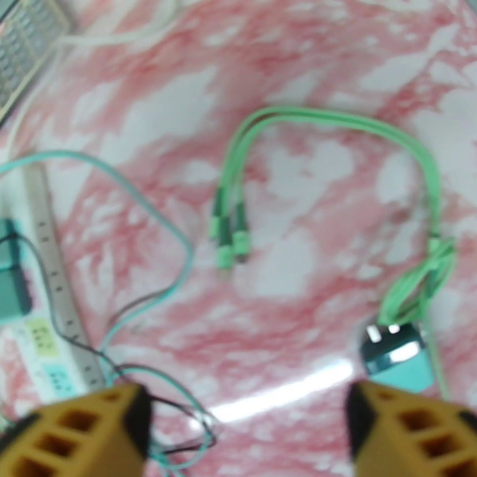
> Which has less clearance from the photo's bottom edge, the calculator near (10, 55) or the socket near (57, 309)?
the socket
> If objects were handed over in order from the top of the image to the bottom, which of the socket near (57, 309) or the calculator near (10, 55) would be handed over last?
the socket
